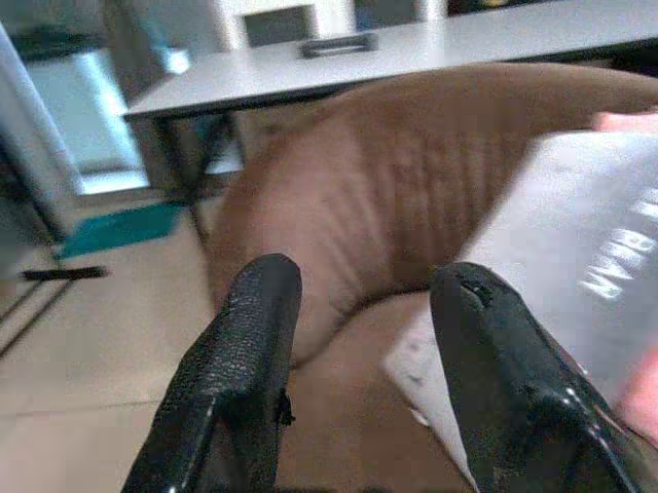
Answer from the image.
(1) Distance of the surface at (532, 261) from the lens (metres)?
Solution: 0.447
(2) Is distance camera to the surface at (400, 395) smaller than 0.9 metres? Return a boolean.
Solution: True
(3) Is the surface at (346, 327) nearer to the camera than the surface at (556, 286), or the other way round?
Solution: surface at (556, 286)
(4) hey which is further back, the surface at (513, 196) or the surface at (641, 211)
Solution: surface at (513, 196)
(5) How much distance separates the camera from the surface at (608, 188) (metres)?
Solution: 0.428
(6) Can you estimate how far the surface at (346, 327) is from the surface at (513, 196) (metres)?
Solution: 0.361
